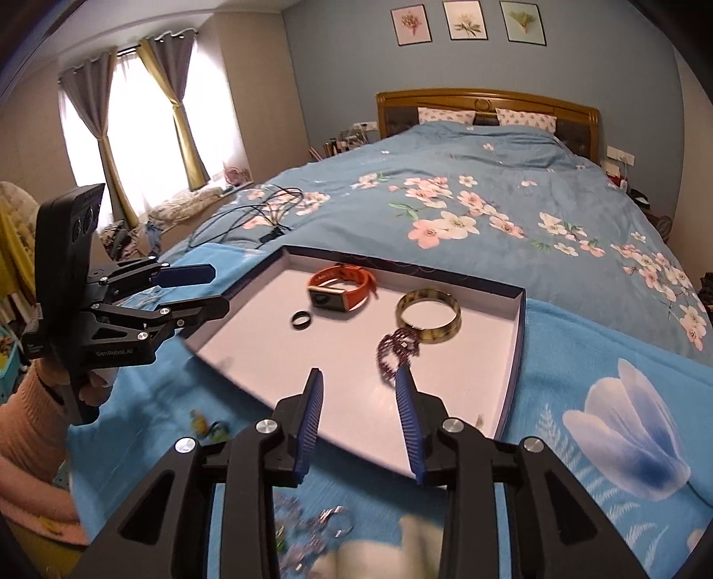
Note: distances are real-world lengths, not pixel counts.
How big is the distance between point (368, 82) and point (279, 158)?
3.761ft

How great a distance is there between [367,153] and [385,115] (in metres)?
0.975

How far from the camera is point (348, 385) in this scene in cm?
21.0

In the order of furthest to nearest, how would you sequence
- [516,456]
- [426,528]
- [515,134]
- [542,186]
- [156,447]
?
[515,134] > [542,186] > [156,447] > [426,528] > [516,456]

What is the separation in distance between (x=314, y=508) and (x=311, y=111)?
10.095 ft

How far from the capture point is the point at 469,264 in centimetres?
41.9

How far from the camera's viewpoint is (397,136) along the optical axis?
153.1cm

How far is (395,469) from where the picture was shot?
5.17 inches

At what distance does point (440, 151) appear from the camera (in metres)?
1.043

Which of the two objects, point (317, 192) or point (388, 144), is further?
point (388, 144)

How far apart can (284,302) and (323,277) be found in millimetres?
52

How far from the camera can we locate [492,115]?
139.4 centimetres

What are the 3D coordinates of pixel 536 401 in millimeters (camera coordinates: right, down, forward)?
(134, 69, 166)

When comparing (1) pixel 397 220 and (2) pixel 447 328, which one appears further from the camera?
(1) pixel 397 220

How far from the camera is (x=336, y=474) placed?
157mm

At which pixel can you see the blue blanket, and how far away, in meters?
(579, 356), 0.178 meters

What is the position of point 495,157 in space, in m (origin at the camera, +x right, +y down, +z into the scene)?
(0.670, -0.737, 1.068)

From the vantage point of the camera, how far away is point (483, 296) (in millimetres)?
241
